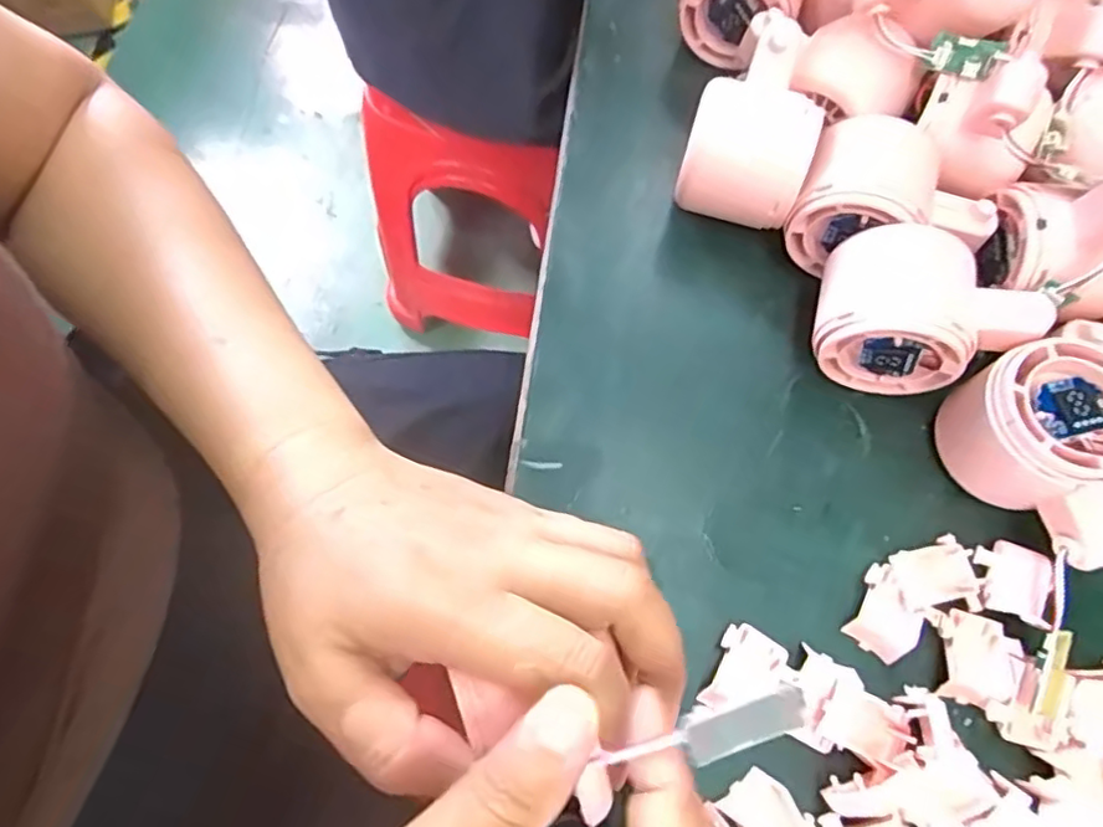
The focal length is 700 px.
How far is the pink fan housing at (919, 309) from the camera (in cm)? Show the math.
Edges: (815, 309), (1057, 309)
True span ≈ 10.2 cm
Apparent span = 1057 − 815 = 242 px
Distance from the camera = focal length × true span / apparent span = 700 × 10.2 / 242 = 29.5 cm
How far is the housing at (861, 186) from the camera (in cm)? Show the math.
Edges: (822, 133), (821, 275)
True span ≈ 6.3 cm
Apparent span = √((822 − 821)² + (275 − 133)²) = 142 px
Distance from the camera = focal length × true span / apparent span = 700 × 6.3 / 142 = 31.1 cm
